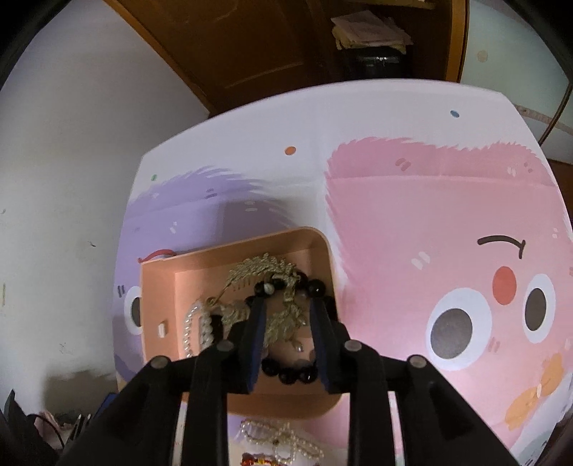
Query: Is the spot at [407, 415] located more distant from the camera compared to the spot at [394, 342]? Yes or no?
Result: no
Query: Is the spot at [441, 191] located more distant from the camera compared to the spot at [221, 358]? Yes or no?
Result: yes
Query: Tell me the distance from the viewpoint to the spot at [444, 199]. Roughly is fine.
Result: 6 in
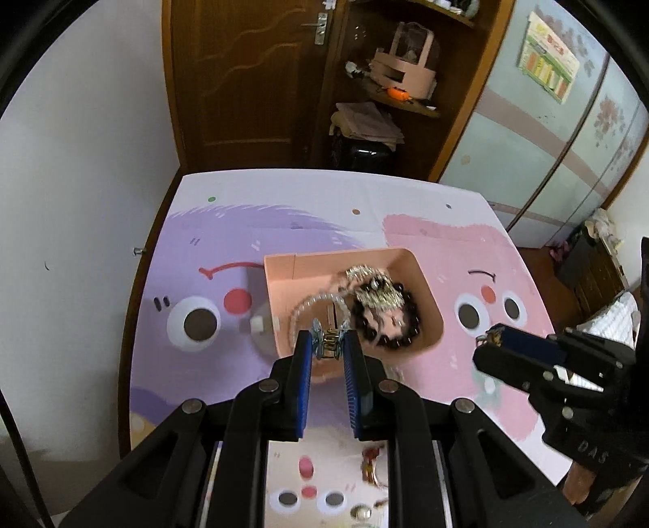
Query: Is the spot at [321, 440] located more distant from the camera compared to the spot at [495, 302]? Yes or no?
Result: no
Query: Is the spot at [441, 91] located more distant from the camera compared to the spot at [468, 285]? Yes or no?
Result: yes
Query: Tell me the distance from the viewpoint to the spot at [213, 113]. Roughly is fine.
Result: 43 in
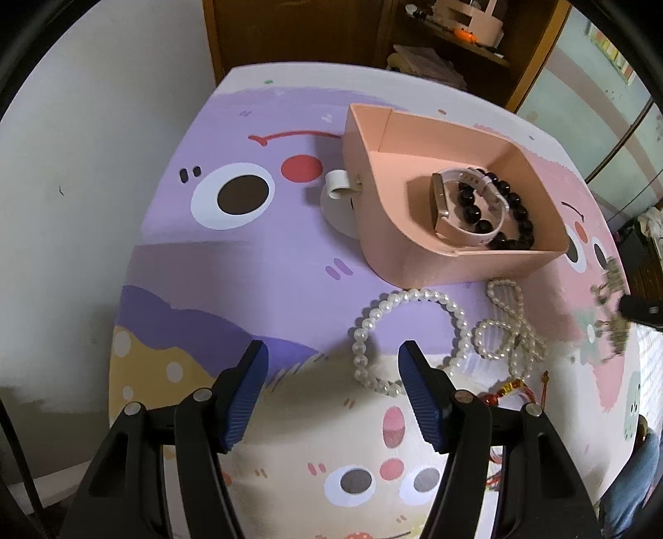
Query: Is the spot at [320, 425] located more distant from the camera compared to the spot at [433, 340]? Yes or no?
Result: no
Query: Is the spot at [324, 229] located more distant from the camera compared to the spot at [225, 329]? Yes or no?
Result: yes
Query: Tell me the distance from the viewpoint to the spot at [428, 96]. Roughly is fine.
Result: 10 in
